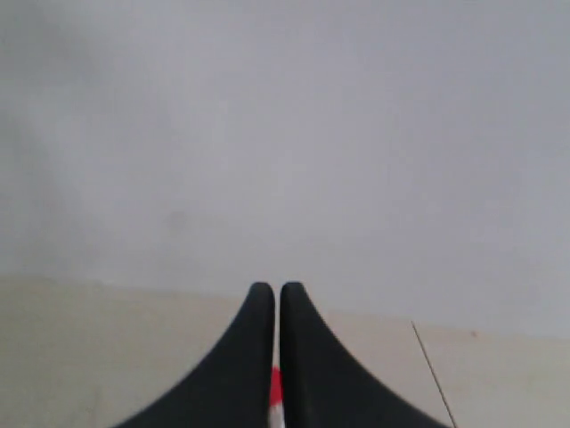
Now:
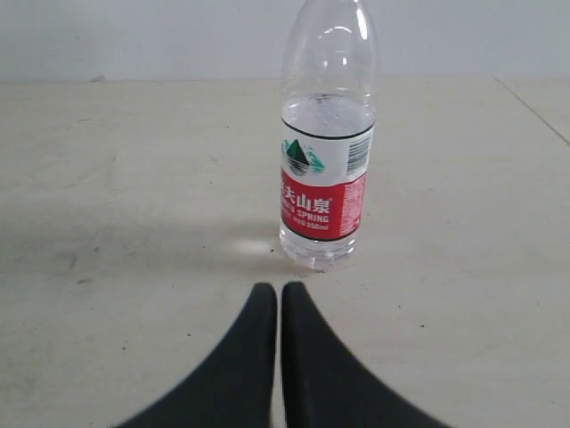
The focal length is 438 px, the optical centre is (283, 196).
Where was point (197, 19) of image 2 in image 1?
[182, 260]
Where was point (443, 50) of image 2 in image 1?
[368, 299]
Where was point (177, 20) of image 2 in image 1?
[167, 259]
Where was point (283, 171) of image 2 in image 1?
out of view
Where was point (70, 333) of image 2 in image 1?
out of view
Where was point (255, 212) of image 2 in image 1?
out of view
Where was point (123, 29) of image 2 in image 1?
[123, 261]
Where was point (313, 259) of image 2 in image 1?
out of view
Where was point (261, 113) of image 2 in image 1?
hidden
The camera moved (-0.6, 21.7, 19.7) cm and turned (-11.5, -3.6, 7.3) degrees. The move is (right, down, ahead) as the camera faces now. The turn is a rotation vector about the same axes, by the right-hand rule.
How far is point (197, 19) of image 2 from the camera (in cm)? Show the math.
Same point in image 1: (182, 260)
Lens distortion: small
Corrected for the turn = (182, 260) rotated by (11.5, 3.6, -7.3) degrees = (215, 182)
Disparity in y = 182 - 19 = 163 px
Pixels from centre = 182 - 196 = -14 px
Depth = (focal length * move down - pixels from centre * move ahead) / disparity = (438 * 21.7 - (-14) * 19.7) / 163 = (9504.6 - (-275.8)) / 163 = 9780.4 / 163 = 60.0 cm
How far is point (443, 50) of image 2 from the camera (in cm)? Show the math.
Same point in image 1: (368, 299)
Lens distortion: small
Corrected for the turn = (368, 299) rotated by (11.5, 3.6, -7.3) degrees = (401, 197)
Disparity in y = 197 - 50 = 147 px
Pixels from centre = 197 - 196 = 1 px
Depth = (focal length * move down - pixels from centre * move ahead) / disparity = (438 * 21.7 - 1 * 19.7) / 147 = (9504.6 - 19.7) / 147 = 9484.9 / 147 = 64.5 cm
